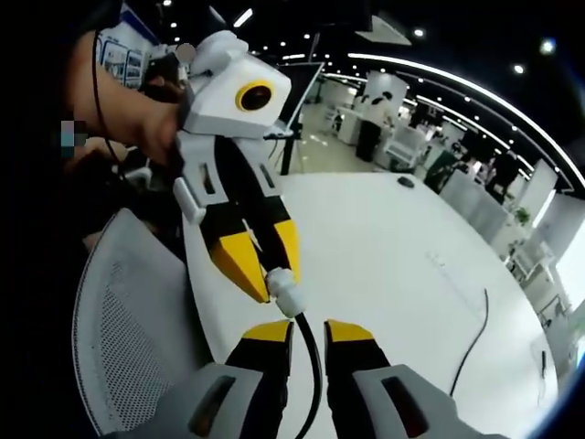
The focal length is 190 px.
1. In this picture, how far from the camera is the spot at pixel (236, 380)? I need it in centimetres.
4.4 cm
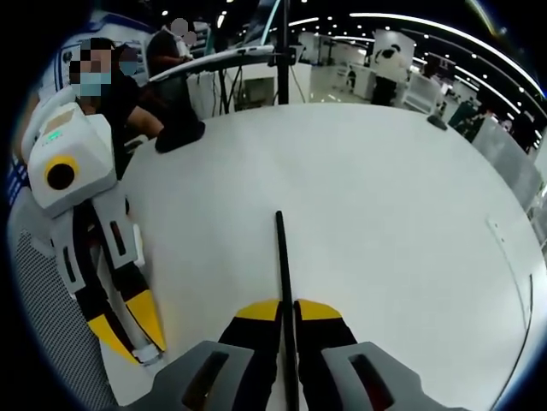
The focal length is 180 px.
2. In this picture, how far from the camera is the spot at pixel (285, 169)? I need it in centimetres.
21.9 cm
